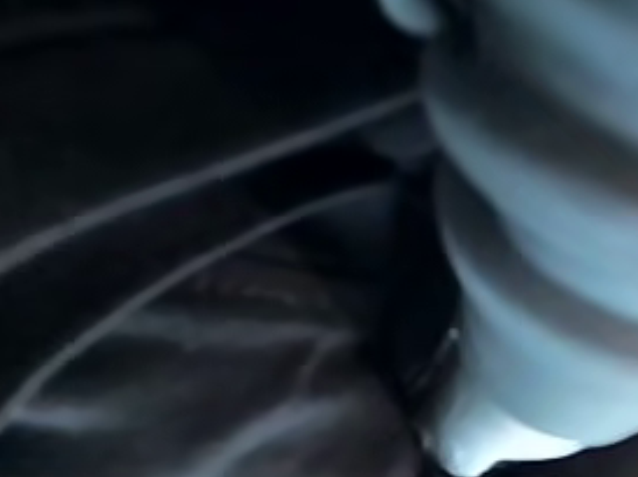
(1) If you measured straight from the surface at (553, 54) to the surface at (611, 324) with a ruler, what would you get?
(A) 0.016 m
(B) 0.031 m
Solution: (B) 0.031 m
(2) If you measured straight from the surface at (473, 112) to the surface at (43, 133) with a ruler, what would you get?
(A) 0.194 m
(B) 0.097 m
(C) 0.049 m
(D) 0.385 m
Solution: (C) 0.049 m
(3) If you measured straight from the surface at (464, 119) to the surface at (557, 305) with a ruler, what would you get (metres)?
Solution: 0.023 m.
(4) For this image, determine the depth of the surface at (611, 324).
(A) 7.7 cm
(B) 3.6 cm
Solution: (A) 7.7 cm
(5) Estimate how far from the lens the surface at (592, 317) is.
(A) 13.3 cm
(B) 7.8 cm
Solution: (B) 7.8 cm
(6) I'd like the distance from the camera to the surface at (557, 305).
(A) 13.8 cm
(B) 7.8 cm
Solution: (B) 7.8 cm
